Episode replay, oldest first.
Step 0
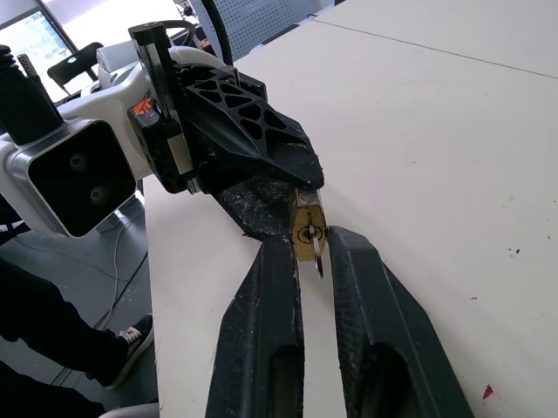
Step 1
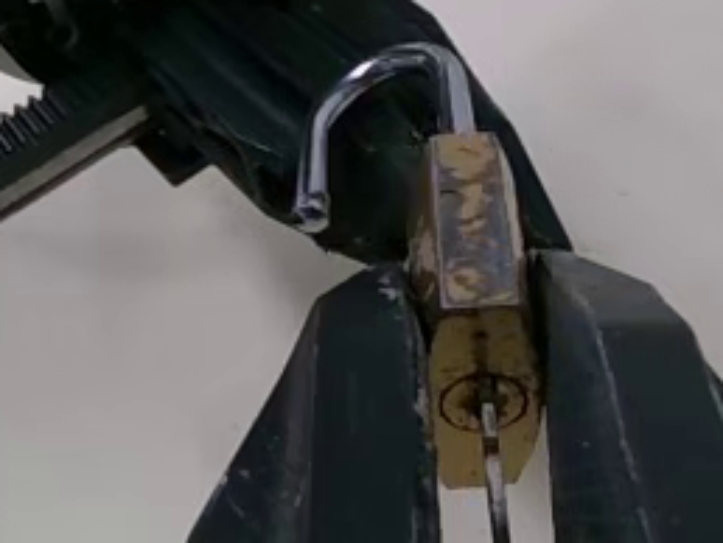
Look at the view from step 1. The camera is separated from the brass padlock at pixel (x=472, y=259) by 9.8 cm.
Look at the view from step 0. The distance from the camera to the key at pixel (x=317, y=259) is 10.4 cm.
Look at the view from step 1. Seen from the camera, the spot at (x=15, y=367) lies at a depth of 28.1 cm.
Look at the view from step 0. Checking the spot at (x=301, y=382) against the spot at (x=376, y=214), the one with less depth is the spot at (x=301, y=382).
